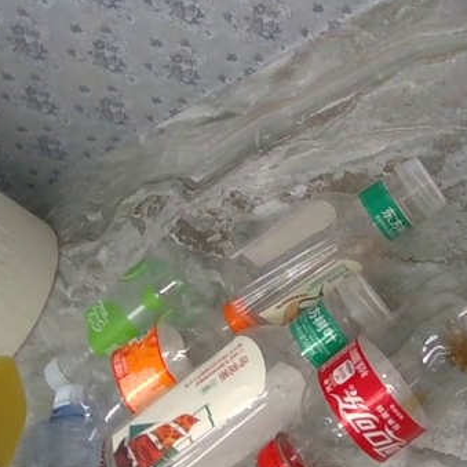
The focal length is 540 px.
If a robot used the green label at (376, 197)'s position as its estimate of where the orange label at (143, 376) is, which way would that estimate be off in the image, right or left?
right

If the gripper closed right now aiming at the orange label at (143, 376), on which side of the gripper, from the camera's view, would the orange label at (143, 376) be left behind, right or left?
left

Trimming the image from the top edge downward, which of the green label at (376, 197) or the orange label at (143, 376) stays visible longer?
the orange label

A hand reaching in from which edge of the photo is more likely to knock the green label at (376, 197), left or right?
right

